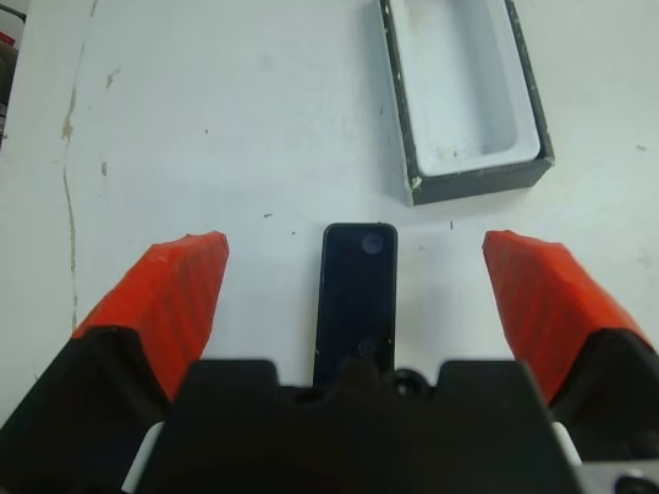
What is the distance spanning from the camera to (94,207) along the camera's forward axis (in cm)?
17.3

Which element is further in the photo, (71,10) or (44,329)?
(71,10)

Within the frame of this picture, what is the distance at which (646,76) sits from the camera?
14.0 centimetres

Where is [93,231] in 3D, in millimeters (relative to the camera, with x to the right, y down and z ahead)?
(-105, -6, 170)

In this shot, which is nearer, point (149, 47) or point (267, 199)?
point (267, 199)

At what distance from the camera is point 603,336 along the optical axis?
68 mm

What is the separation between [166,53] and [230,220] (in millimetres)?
94

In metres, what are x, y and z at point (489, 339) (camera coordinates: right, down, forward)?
(0.058, 0.034, 0.128)

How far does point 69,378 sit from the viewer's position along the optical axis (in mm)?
63

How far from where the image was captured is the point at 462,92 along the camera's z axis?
0.500 ft

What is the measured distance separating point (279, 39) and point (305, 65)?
20 millimetres

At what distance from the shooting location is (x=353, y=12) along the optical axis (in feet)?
0.569

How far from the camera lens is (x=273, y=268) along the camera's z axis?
150 mm

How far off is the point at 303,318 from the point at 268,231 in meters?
0.039

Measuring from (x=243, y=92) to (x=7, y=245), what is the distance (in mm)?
131

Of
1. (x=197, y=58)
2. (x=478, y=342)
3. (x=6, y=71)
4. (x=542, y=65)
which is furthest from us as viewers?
(x=6, y=71)

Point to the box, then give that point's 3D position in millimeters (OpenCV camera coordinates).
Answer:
(461, 75), at (55, -71, 154)

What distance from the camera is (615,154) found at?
13.5 centimetres
